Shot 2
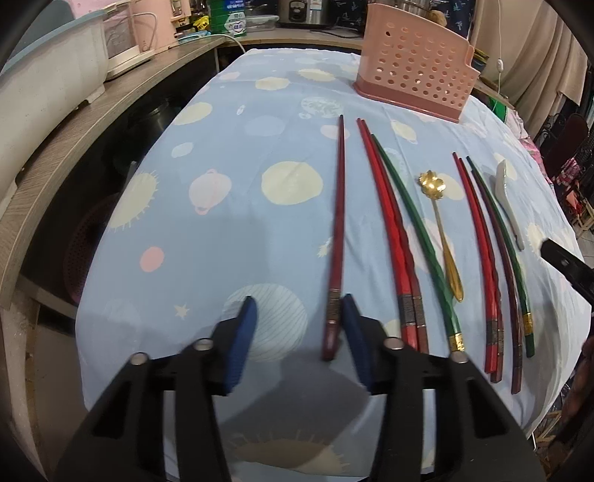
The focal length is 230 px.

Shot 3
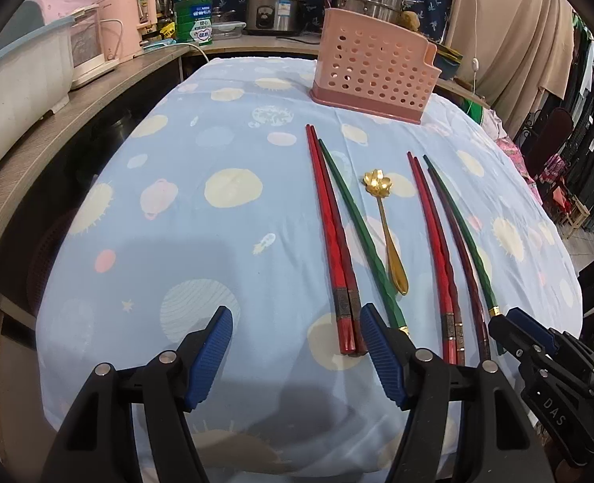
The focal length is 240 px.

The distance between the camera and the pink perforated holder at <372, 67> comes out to 0.254 metres.
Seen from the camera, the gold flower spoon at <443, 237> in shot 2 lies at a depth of 0.154 metres.
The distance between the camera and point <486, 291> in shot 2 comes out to 0.128 metres.
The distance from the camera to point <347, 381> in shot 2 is 0.103 metres.
